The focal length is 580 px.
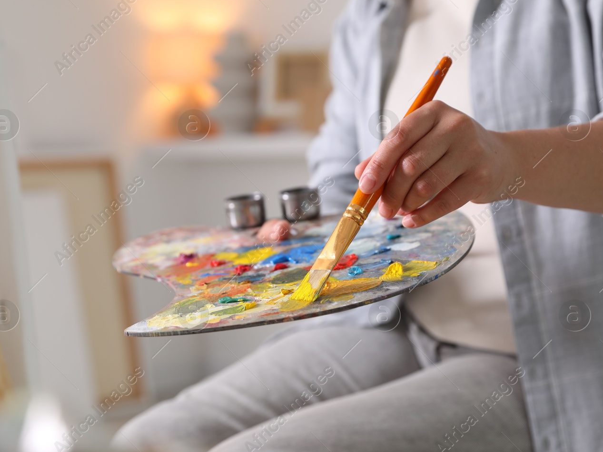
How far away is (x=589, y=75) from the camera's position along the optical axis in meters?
0.79

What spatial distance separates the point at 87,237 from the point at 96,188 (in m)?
0.18

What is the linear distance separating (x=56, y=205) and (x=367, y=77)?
4.34 feet

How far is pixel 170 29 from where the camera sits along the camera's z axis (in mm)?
2252

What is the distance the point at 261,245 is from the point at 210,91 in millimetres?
1658

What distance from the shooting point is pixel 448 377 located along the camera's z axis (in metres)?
0.77

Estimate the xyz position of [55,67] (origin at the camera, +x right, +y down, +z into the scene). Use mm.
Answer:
(-868, -560, 2012)

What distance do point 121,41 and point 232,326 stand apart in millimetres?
2006

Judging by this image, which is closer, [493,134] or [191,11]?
[493,134]

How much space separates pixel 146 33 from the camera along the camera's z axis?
2.23m

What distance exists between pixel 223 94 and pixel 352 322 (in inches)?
55.8

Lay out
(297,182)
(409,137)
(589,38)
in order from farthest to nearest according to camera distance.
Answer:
1. (297,182)
2. (589,38)
3. (409,137)

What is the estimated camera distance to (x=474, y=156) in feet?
1.77

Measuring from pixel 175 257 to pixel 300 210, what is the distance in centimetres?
19

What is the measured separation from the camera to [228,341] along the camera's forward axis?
225cm

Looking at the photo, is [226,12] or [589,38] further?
[226,12]

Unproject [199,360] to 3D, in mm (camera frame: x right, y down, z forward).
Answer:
(-436, 575, 2466)

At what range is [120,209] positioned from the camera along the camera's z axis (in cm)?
217

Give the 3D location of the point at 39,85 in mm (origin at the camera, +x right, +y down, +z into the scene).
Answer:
(-902, -484, 1964)

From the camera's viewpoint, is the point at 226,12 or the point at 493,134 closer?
the point at 493,134

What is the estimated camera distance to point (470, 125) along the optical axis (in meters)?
0.54

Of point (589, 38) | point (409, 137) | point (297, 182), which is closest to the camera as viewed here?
point (409, 137)

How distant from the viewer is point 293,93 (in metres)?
2.04
